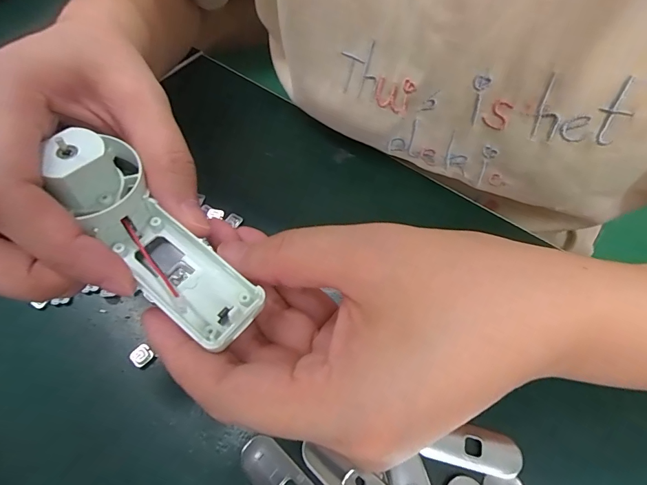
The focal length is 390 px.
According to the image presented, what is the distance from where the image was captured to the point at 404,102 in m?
0.221

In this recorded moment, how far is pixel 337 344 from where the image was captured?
10.4cm

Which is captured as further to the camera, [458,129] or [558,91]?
[458,129]

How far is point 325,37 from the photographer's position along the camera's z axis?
0.224 m

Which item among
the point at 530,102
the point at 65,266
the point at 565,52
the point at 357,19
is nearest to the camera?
the point at 65,266

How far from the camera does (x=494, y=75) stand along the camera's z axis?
0.195 m

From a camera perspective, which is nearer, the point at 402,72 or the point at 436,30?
the point at 436,30

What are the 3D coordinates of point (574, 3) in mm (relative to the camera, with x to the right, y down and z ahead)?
(103, -99, 159)

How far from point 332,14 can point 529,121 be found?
0.120 meters

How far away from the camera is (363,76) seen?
9.00 inches

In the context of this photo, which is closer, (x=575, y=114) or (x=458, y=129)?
(x=575, y=114)

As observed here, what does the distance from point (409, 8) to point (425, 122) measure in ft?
0.215

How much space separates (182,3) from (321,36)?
0.434 feet

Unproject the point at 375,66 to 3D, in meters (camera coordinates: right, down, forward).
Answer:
(0.030, -0.101, 0.222)

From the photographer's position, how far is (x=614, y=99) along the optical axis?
17.0 centimetres

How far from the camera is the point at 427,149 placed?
0.249 metres

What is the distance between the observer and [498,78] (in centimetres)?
19.5

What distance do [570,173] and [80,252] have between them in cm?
22.2

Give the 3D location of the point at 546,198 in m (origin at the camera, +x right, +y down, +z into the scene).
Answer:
(0.129, -0.026, 0.225)

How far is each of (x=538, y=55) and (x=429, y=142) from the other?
0.077 m

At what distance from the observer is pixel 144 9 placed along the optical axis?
228mm

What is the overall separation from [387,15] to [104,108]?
0.147 metres

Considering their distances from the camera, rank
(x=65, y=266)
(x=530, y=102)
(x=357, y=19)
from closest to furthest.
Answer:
(x=65, y=266), (x=530, y=102), (x=357, y=19)
